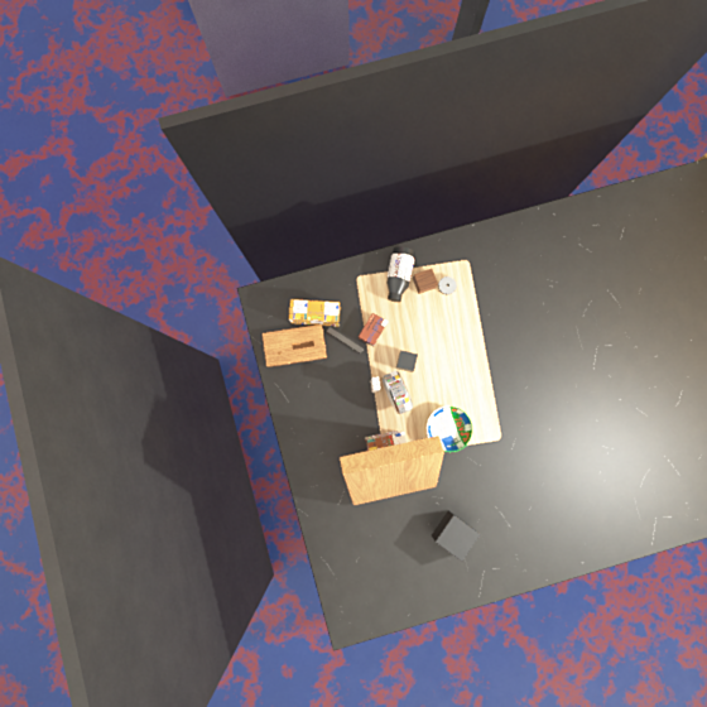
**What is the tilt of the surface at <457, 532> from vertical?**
90°

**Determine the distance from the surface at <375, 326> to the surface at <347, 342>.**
0.068 m

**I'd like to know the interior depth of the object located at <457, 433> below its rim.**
0.027 m

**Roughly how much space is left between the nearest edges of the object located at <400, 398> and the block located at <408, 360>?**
0.009 m

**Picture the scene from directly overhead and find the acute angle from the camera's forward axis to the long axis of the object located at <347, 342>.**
58°

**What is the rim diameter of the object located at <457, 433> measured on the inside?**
0.089 m

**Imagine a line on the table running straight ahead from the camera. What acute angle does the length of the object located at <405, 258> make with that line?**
11°

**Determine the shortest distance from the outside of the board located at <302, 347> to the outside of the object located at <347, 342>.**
0.009 m

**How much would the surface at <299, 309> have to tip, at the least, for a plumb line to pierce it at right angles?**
0°

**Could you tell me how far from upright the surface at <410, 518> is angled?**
90°

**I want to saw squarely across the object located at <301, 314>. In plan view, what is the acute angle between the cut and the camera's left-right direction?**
87°

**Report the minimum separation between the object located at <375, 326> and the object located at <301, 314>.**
0.049 m

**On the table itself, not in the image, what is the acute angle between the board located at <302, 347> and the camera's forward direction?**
80°

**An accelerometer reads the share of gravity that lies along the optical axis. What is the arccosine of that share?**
7°

